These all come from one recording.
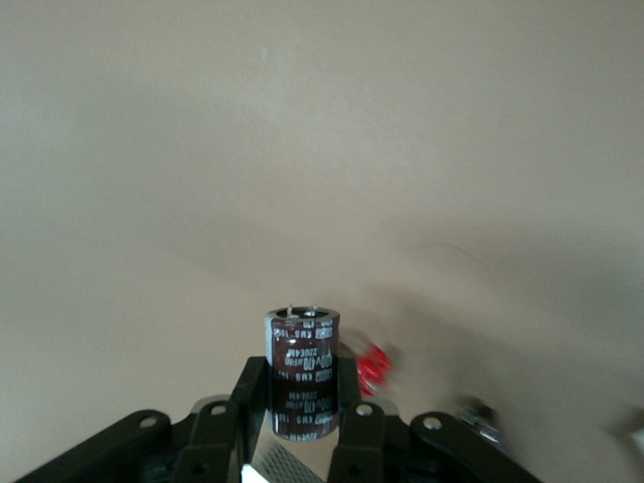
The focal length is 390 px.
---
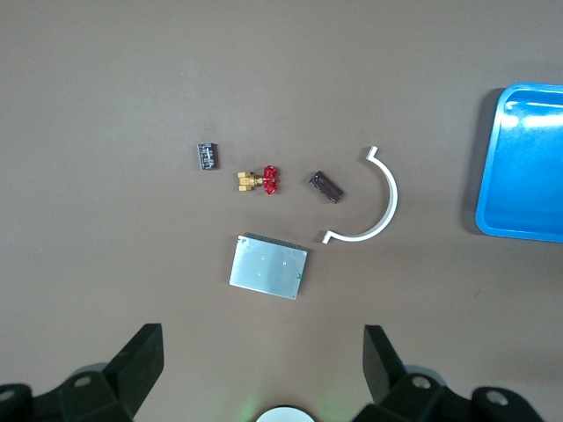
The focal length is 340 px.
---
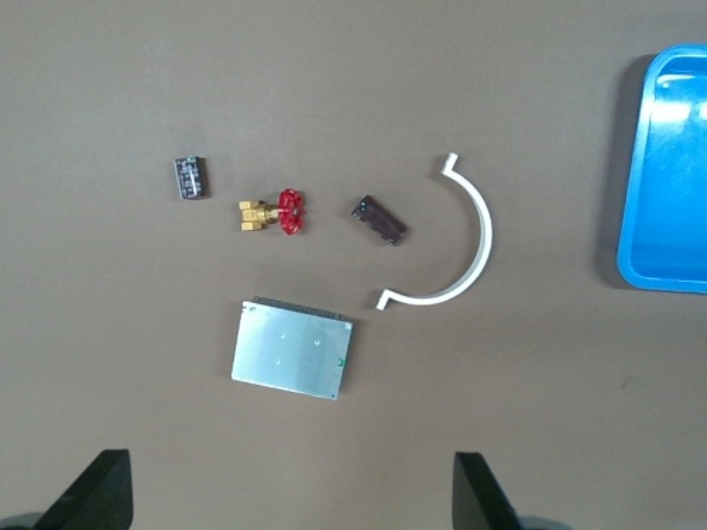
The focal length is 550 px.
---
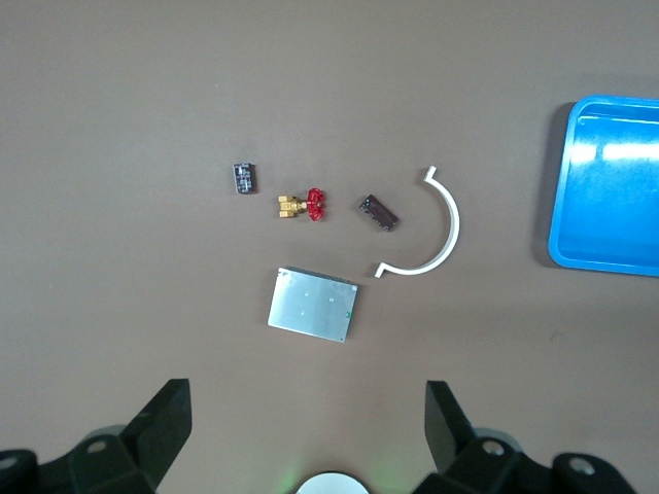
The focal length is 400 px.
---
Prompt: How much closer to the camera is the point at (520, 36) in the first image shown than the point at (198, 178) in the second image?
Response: 0.410m

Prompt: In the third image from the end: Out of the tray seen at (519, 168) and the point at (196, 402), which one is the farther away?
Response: the point at (196, 402)

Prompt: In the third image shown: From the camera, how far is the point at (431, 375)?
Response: 0.684m

